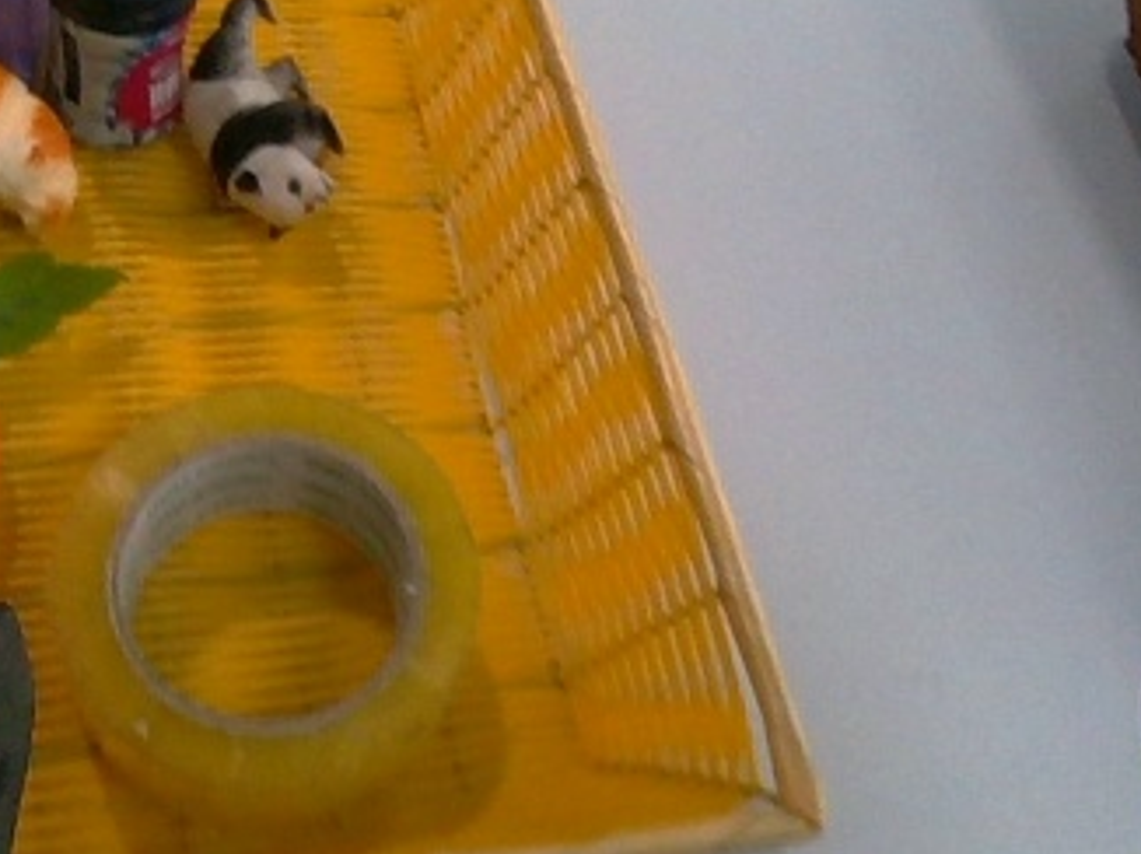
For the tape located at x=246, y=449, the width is 4.1 inches.
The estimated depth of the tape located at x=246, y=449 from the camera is 14.7 inches.
